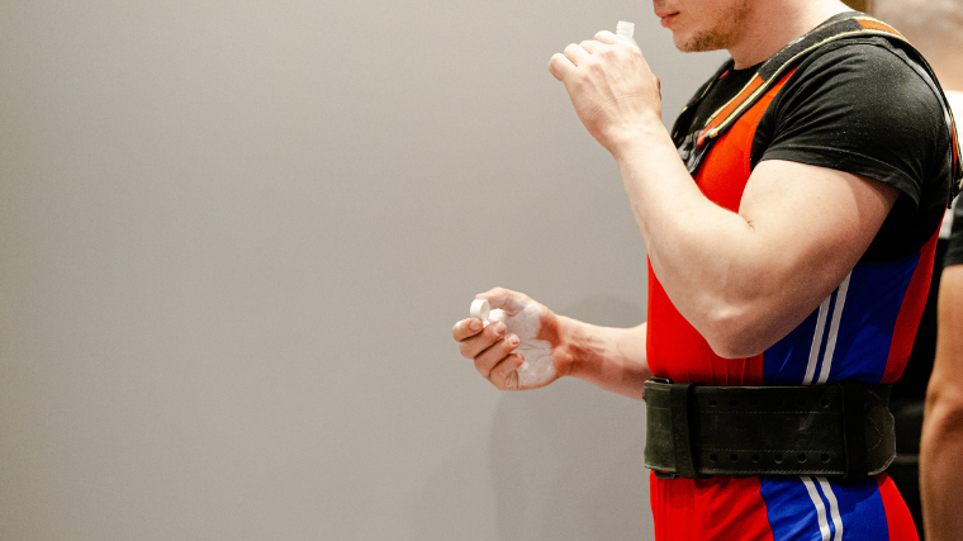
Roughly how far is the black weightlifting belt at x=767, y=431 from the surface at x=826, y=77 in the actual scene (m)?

0.38 metres

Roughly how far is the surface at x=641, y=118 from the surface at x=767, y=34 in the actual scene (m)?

0.24 metres

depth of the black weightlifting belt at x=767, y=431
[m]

1.18 metres

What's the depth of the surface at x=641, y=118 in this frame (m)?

1.20 metres

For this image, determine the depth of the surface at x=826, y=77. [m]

1.12 metres

